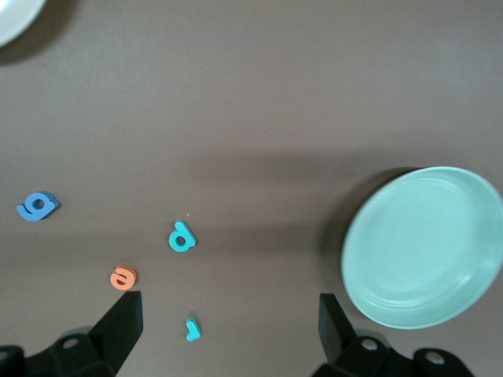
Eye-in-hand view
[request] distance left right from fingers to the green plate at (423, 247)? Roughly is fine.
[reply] 9 in right
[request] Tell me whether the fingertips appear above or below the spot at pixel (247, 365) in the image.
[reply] above
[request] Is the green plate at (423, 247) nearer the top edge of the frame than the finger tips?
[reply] yes
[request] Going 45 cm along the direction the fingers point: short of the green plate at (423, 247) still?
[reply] no
